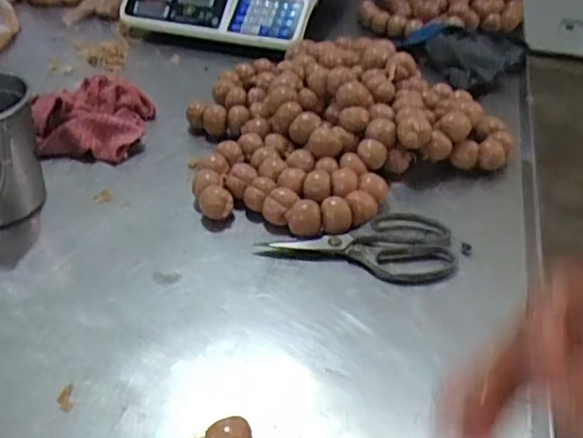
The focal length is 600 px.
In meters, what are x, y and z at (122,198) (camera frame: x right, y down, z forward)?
(-0.194, -0.023, 0.691)

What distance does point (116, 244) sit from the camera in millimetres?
633

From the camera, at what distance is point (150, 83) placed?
0.939m

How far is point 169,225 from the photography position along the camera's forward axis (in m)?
0.657

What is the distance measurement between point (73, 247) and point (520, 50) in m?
0.737

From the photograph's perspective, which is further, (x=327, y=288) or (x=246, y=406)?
(x=327, y=288)

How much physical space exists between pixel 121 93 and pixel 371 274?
418mm

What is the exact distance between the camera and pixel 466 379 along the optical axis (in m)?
0.507

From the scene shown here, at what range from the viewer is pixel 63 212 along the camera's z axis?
672 millimetres

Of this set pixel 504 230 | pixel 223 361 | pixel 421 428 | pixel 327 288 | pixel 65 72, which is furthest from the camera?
pixel 65 72

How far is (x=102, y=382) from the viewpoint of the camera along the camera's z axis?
0.503 meters

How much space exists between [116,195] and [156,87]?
0.301 meters

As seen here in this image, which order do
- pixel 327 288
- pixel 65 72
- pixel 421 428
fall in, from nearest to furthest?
pixel 421 428
pixel 327 288
pixel 65 72

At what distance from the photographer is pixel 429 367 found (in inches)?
20.34

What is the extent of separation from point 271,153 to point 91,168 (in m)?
0.223

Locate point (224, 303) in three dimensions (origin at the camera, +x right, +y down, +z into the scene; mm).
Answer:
(-65, 81, 577)

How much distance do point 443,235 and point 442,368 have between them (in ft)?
0.566

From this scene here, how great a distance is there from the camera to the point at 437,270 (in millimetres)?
604

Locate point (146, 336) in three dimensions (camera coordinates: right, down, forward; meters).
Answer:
(-0.131, 0.107, 0.546)

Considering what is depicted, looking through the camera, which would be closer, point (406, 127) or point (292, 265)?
point (292, 265)

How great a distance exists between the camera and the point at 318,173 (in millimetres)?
668

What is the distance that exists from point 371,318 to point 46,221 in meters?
0.369
